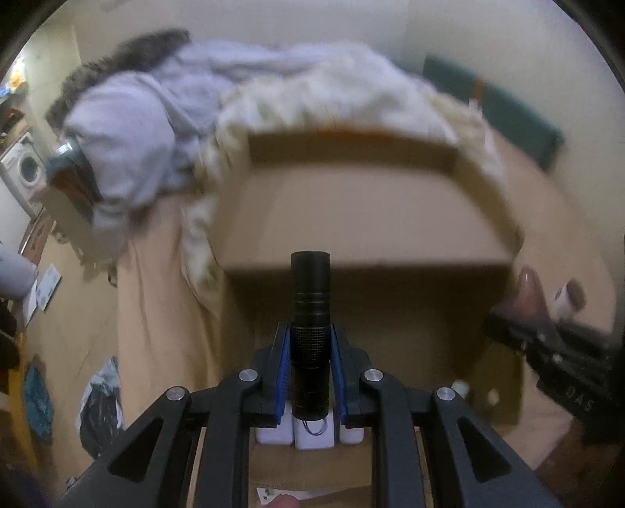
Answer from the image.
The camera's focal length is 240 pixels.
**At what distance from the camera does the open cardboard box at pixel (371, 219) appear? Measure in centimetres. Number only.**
22.0

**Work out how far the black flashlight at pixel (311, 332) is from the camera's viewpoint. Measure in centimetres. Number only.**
11.1

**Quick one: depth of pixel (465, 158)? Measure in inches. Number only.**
10.1

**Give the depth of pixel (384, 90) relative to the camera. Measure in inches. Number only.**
11.0

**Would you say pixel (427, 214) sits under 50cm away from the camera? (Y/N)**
Y

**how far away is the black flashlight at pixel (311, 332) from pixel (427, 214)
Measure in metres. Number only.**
0.189

